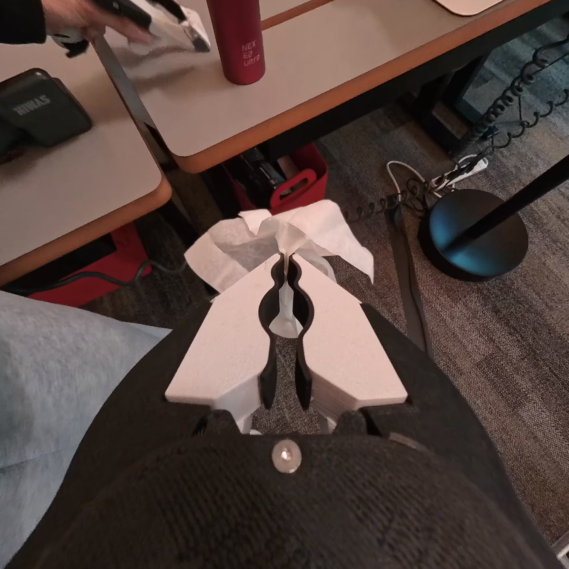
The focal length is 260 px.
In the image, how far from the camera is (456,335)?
0.945 meters

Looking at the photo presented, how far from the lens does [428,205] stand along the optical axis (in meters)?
1.095

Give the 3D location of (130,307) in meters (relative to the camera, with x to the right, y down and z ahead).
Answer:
(-0.615, 0.092, 1.032)

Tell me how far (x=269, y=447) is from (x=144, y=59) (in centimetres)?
52.7

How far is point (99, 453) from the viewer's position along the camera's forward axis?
0.054 m

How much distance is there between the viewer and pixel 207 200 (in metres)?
1.142

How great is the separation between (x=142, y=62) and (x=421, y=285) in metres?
1.034

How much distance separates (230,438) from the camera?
0.053 m

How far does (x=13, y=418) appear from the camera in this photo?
21.4 centimetres

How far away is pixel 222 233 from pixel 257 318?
0.084 meters

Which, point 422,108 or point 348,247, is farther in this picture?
point 422,108

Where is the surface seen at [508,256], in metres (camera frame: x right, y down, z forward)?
(0.825, -0.107, 0.936)

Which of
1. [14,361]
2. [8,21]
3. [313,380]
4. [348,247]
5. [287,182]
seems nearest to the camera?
[313,380]

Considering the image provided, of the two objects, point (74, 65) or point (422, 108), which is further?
point (422, 108)

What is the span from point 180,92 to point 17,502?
0.466 metres

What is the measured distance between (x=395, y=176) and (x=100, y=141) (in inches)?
44.54

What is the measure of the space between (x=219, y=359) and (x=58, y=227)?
0.384 meters

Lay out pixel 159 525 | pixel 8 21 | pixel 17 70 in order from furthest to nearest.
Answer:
pixel 17 70
pixel 8 21
pixel 159 525

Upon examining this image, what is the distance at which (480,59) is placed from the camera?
1029 millimetres

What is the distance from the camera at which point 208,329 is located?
84 millimetres

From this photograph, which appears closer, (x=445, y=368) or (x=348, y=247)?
(x=348, y=247)

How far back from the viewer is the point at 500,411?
0.870 metres

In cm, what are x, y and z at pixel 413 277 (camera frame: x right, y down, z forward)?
(51.4, -2.8, 101.1)
